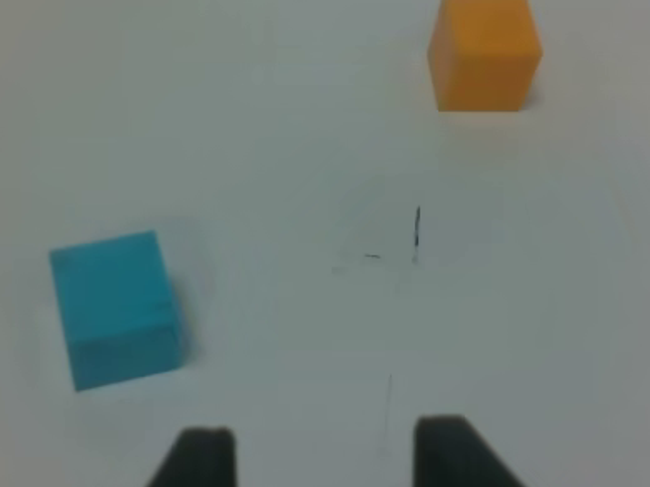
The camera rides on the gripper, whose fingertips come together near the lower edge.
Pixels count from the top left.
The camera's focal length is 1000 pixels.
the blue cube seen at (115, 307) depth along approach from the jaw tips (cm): 22.3
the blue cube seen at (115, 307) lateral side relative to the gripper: left
